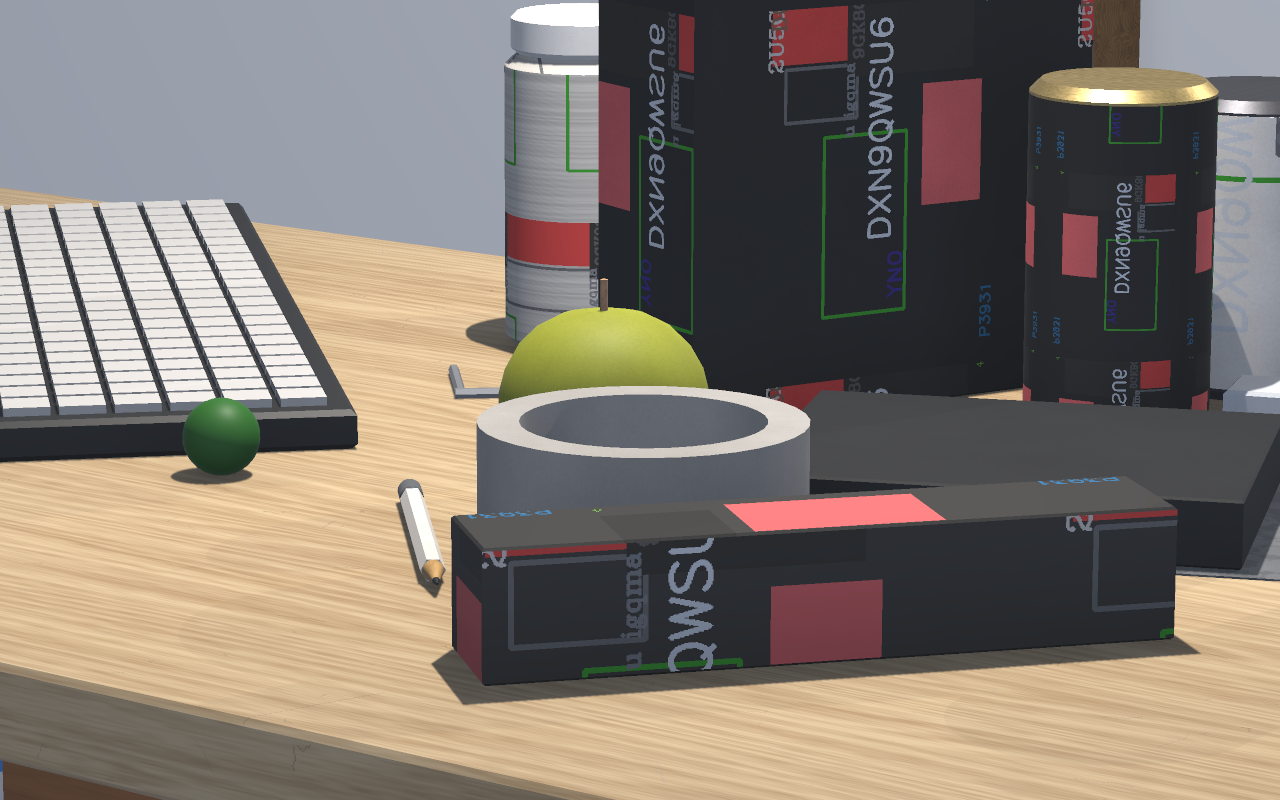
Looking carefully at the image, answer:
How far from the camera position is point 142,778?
4.007 feet

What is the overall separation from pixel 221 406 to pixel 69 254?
0.339 metres

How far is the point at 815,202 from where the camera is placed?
1.551 meters

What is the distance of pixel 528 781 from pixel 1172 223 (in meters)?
0.463

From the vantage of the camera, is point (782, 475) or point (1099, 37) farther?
point (1099, 37)

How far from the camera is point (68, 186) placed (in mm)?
4605

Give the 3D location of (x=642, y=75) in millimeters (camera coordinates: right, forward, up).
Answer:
(1, 1544, 114)

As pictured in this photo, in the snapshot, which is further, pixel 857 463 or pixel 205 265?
pixel 205 265

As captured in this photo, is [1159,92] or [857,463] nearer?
[857,463]

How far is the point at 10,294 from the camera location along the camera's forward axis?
5.590 ft

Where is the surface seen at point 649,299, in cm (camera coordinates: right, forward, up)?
(0.3, 155.7, 3.6)

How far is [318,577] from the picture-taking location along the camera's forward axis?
1.345m

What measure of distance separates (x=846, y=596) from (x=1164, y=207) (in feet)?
1.048

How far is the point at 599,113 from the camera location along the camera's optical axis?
1573 millimetres

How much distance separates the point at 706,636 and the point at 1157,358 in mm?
339

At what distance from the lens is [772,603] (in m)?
1.242

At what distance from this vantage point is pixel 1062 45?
1.595 metres
